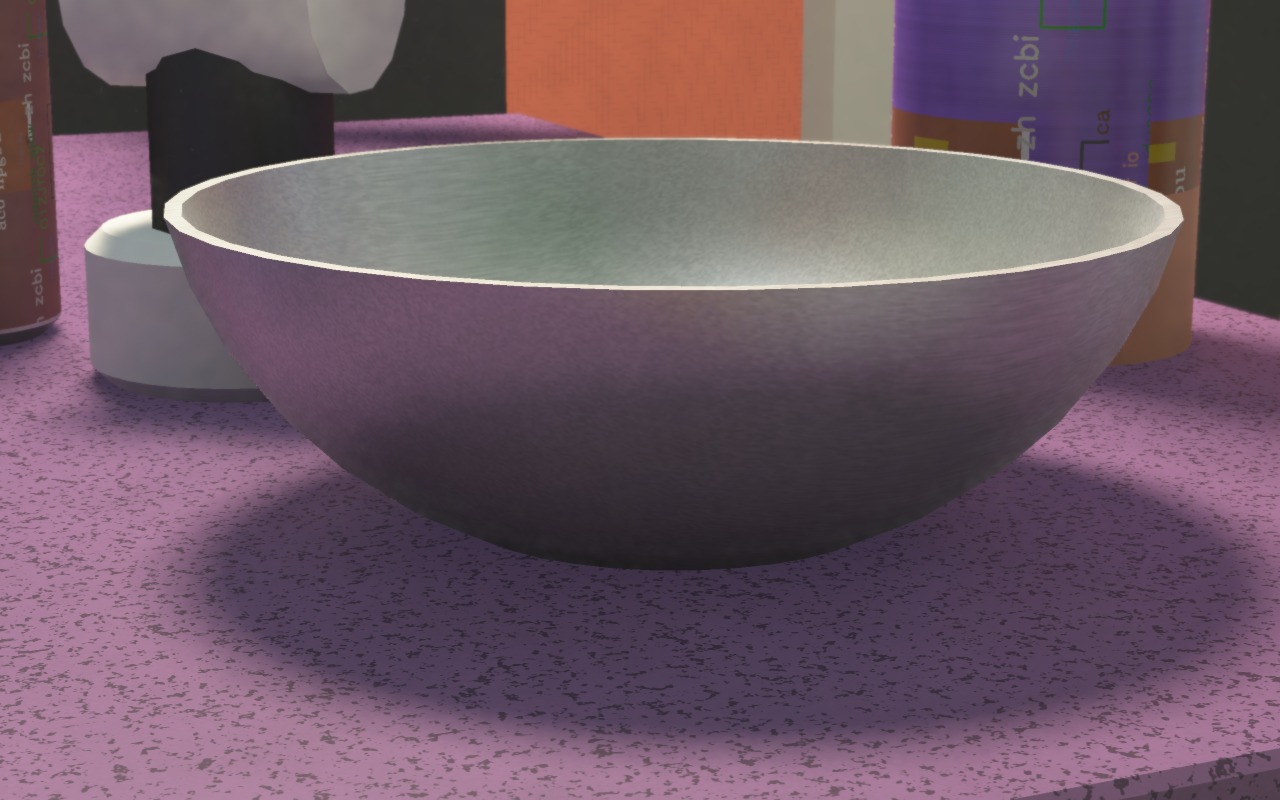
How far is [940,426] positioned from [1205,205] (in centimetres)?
310.4

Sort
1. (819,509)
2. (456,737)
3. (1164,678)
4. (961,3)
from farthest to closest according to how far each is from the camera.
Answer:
1. (961,3)
2. (819,509)
3. (1164,678)
4. (456,737)

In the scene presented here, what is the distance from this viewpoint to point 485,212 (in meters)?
0.51

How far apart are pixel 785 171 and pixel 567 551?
0.14m

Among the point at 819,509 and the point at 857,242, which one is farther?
the point at 857,242

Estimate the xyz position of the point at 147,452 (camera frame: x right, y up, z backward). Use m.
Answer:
(-0.100, -0.011, -0.492)

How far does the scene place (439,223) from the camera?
508mm

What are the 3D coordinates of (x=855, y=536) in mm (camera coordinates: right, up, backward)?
(36, -23, -408)

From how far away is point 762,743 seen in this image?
0.34 meters

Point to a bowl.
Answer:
[672,372]

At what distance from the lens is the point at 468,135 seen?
39.83 inches

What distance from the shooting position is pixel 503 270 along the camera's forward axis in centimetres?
51.2

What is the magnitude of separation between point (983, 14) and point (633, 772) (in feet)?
0.94

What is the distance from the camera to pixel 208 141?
0.53m

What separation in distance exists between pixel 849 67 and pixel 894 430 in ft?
6.77

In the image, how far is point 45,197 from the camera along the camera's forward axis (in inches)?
23.44

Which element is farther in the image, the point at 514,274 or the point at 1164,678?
the point at 514,274

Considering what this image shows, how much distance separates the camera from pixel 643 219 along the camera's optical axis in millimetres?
523
